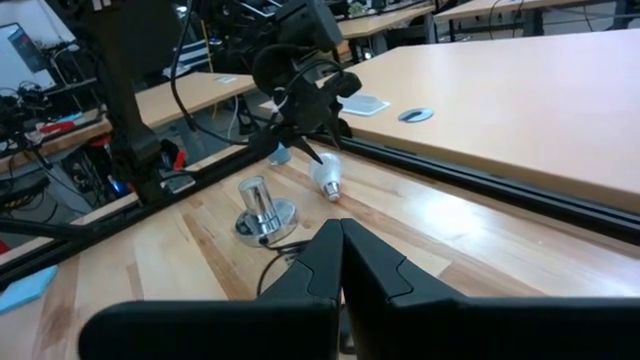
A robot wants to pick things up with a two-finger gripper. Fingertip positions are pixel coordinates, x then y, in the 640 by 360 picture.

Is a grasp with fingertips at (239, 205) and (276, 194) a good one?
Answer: Yes

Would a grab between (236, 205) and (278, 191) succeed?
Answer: Yes

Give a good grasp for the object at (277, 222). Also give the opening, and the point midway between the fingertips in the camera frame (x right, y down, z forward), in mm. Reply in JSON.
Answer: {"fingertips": [[238, 208], [276, 192]], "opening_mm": 60, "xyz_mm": [-89, 34, 480]}

